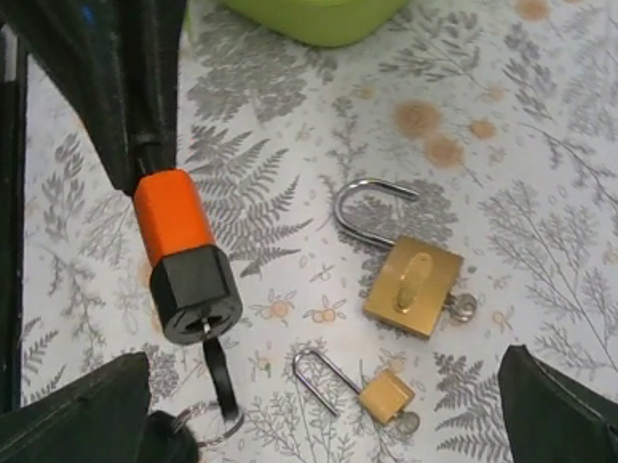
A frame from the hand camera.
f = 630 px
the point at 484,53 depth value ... 55.3 centimeters
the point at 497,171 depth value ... 49.3 centimeters
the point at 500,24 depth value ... 56.7 centimeters
